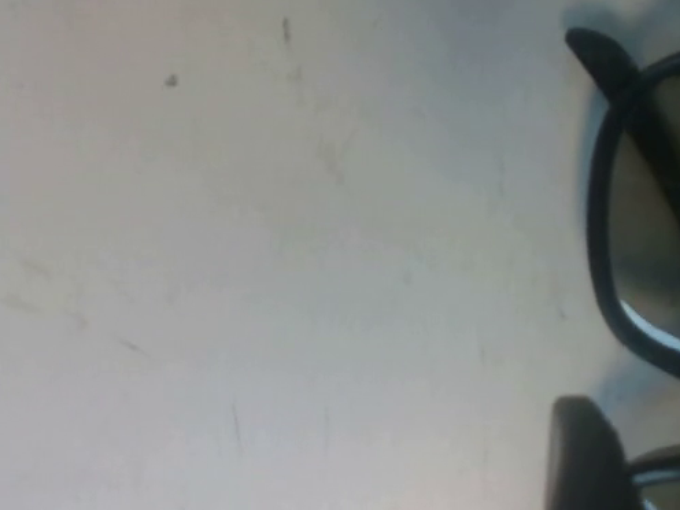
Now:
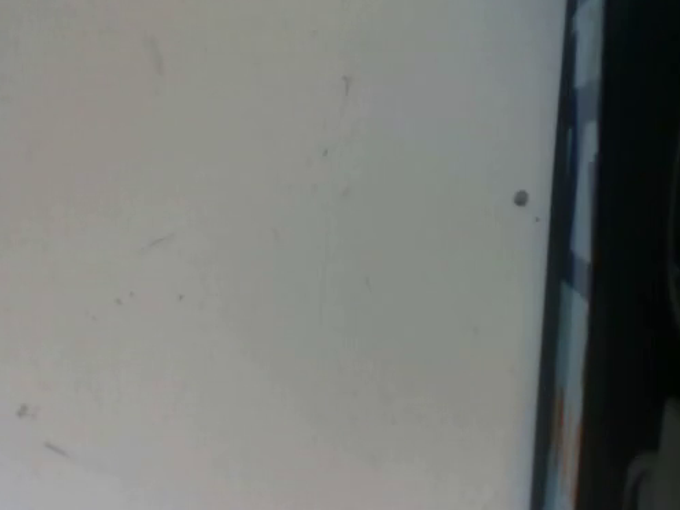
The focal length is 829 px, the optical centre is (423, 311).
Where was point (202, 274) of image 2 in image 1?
out of view
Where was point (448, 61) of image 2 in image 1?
out of view
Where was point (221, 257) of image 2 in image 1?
out of view
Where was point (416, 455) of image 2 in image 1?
out of view
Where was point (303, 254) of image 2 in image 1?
out of view
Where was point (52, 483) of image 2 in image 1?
out of view
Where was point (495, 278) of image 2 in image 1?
out of view
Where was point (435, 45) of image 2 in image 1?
out of view
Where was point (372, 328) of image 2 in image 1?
out of view
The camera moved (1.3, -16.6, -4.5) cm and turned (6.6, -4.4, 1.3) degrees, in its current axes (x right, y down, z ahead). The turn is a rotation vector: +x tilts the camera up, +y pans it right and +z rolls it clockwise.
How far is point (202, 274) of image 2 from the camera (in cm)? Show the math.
Match in image 1: out of view, so can't triangulate
Estimated depth ≈ 20.1 cm
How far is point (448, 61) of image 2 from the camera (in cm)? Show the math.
Match in image 1: out of view, so can't triangulate
Estimated depth ≈ 19.1 cm
